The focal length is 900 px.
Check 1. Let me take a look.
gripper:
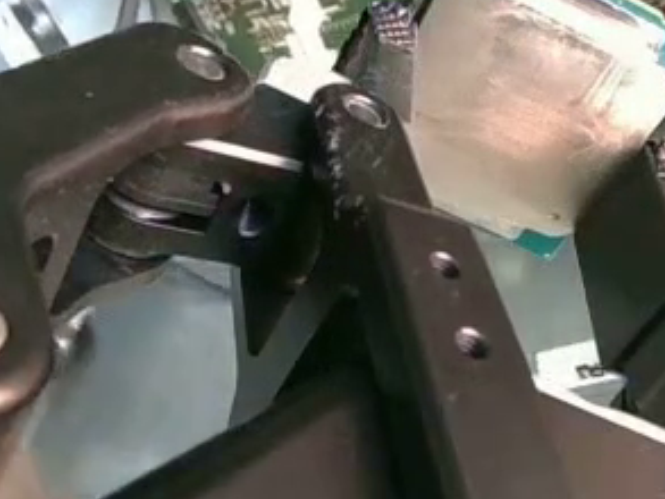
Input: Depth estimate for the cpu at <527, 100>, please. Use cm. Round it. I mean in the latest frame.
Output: ~14 cm
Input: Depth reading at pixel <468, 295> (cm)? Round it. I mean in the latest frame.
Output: ~8 cm
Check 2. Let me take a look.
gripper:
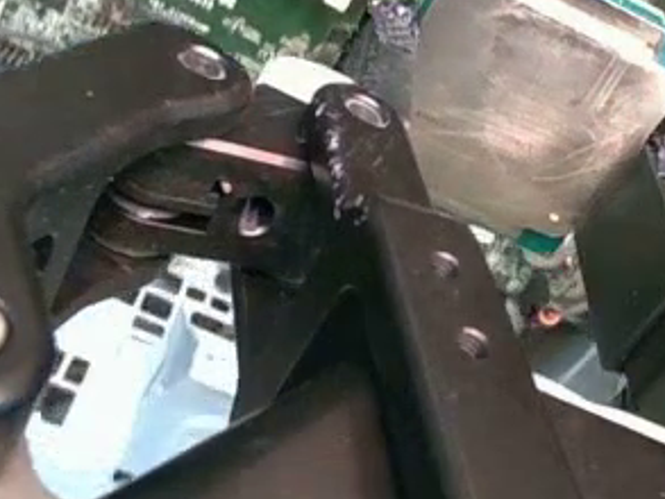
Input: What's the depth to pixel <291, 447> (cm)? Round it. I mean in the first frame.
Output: ~7 cm
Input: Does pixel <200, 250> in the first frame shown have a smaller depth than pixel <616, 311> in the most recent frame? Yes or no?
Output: yes
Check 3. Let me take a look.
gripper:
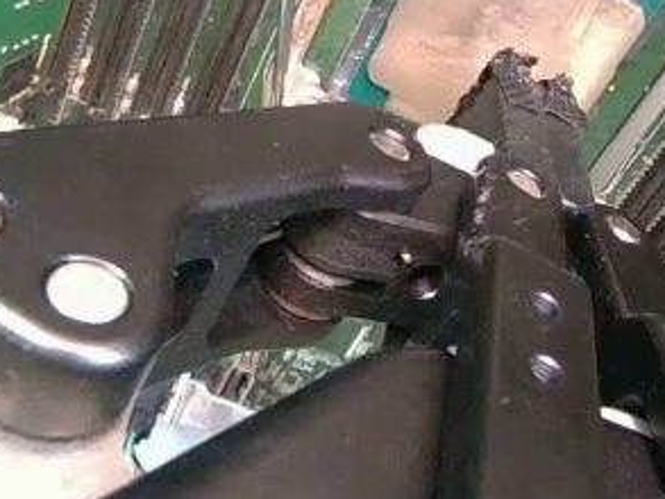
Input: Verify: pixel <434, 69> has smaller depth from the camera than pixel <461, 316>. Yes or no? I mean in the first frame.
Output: no
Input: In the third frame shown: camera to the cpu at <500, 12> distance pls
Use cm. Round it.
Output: ~16 cm
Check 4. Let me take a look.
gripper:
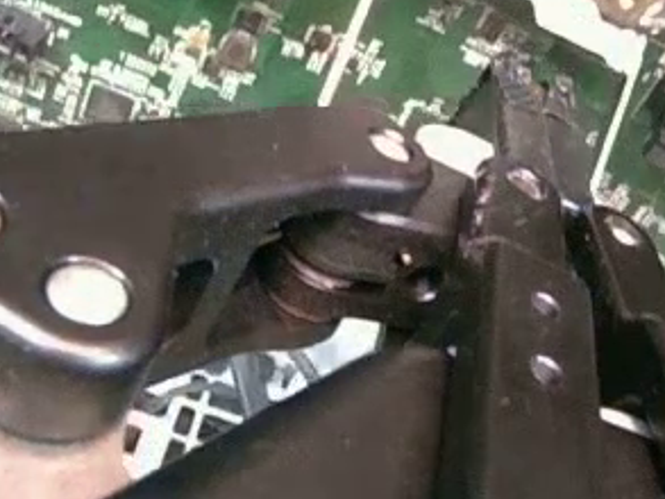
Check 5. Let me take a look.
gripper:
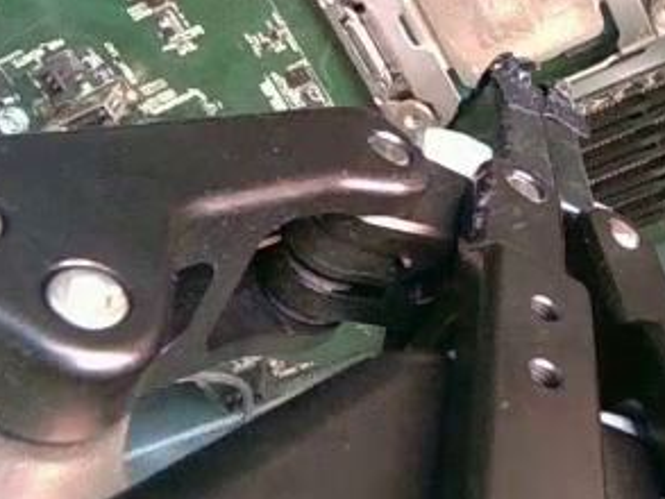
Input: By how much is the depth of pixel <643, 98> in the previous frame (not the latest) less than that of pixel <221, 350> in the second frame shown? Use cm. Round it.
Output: 6 cm
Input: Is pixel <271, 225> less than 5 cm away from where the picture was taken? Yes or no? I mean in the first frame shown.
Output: no
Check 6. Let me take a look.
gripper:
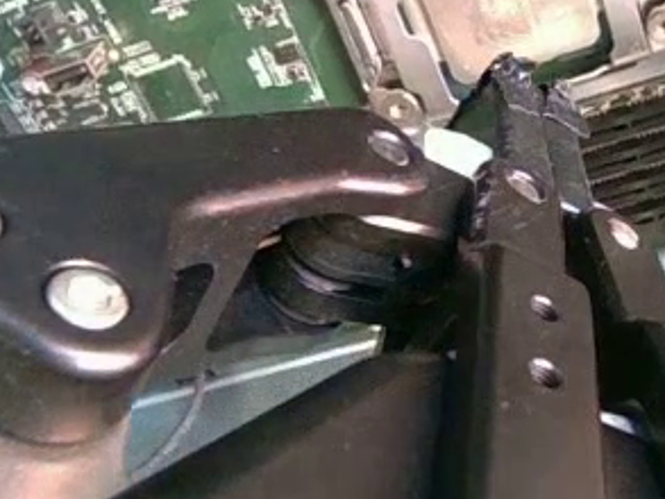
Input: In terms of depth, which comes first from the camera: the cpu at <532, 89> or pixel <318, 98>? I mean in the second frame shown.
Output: pixel <318, 98>
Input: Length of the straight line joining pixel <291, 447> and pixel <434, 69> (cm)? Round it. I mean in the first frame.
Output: ~8 cm
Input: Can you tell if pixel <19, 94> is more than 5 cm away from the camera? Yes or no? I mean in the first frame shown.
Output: yes
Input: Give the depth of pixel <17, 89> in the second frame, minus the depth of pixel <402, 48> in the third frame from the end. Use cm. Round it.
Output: -12 cm
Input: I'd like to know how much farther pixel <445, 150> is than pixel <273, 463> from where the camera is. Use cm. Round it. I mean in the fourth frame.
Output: ~6 cm
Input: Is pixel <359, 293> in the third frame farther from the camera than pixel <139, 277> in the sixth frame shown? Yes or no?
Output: yes
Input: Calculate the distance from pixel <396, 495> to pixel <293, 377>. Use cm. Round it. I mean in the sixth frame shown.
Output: ~21 cm
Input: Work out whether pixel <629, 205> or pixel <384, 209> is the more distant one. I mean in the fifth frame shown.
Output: pixel <629, 205>
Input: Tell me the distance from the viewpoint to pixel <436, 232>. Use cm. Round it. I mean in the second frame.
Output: ~9 cm
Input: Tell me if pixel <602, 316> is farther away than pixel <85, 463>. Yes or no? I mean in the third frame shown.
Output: yes
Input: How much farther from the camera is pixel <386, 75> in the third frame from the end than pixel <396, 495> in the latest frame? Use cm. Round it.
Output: 14 cm
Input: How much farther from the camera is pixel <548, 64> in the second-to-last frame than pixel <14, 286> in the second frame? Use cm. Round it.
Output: 15 cm
